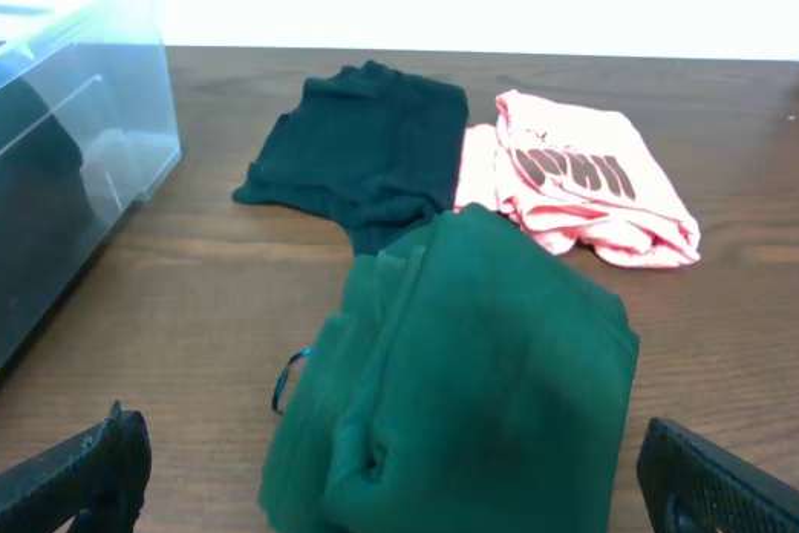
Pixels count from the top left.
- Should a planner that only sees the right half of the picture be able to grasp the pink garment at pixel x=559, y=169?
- yes
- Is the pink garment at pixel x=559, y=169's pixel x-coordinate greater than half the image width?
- yes
